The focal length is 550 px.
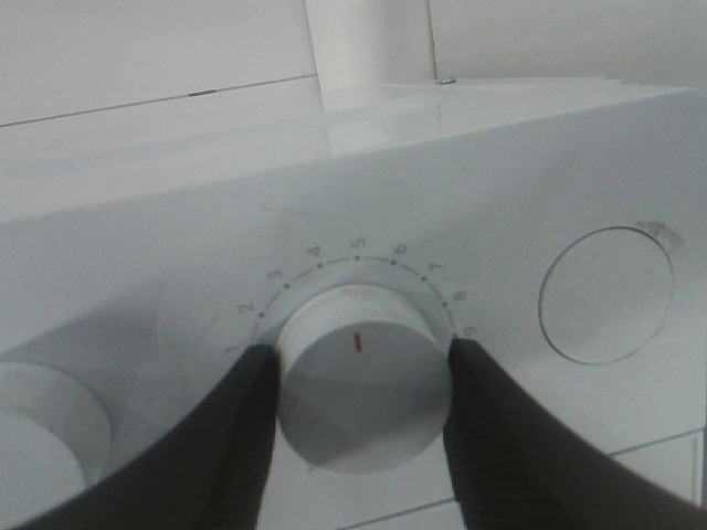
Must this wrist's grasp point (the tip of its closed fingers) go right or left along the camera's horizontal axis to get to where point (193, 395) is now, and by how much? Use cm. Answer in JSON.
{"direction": "left", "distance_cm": 3.6}

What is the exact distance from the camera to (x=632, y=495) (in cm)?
7.0

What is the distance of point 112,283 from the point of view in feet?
0.370

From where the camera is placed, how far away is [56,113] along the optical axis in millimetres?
638

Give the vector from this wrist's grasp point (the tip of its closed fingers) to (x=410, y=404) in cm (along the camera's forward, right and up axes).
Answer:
(-1.1, 1.1, 0.0)

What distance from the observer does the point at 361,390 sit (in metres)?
0.107

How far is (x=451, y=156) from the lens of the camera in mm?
114

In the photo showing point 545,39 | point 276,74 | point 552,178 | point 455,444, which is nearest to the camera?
point 455,444

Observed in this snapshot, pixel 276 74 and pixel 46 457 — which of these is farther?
pixel 276 74

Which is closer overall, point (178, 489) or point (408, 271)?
point (178, 489)

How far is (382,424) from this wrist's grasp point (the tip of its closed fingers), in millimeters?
12

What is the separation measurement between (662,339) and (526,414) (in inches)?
2.51

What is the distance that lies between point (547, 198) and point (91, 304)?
98 millimetres

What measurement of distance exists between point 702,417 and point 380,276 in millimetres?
94

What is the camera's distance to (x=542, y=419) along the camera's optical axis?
0.088 meters

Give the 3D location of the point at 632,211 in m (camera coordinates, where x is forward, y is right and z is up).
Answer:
(0.123, 0.061, 0.008)

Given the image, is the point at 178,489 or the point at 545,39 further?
the point at 545,39

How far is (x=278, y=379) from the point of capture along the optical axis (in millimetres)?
108

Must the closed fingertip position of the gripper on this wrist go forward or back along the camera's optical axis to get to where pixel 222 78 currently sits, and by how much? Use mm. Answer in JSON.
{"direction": "forward", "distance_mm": 552}

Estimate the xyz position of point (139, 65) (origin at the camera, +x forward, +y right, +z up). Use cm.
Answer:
(64.7, -24.9, 20.9)

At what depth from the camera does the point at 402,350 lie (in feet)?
0.346

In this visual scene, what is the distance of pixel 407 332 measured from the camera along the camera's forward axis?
0.105 metres

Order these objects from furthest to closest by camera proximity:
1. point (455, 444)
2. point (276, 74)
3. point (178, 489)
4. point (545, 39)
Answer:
1. point (276, 74)
2. point (545, 39)
3. point (455, 444)
4. point (178, 489)

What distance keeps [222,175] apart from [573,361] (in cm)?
9.1

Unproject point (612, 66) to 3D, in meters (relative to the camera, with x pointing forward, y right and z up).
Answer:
(0.191, 0.088, 0.061)

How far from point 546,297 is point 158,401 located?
89 mm

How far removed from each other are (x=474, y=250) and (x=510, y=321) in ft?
0.066
